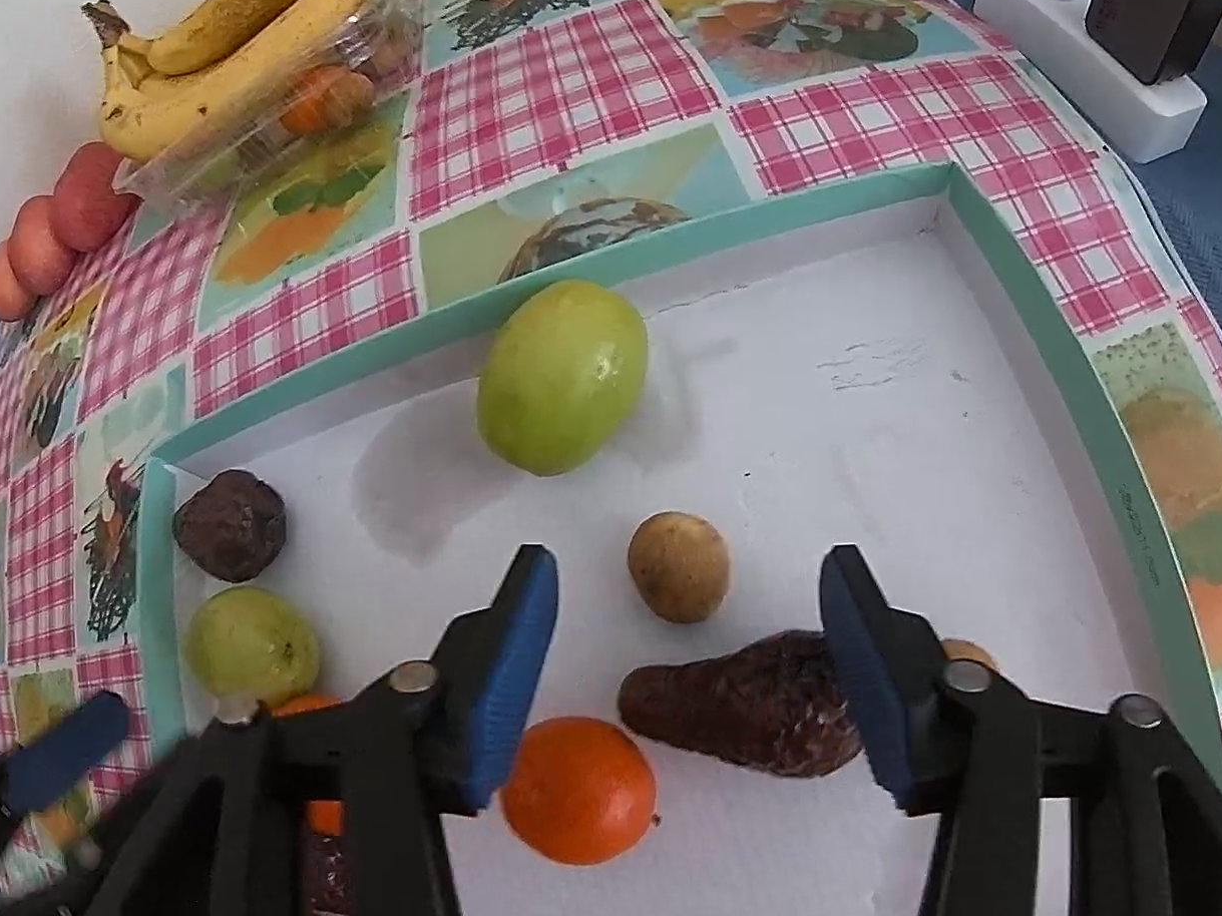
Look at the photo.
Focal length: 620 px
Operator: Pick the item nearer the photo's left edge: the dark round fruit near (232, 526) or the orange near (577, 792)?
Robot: the dark round fruit
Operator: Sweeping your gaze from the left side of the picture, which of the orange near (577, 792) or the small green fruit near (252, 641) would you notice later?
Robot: the orange
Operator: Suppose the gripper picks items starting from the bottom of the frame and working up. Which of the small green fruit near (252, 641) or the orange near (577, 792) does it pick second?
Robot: the small green fruit
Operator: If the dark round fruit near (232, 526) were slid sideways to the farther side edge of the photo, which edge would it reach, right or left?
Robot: right
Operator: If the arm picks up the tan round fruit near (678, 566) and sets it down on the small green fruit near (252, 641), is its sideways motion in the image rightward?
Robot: no
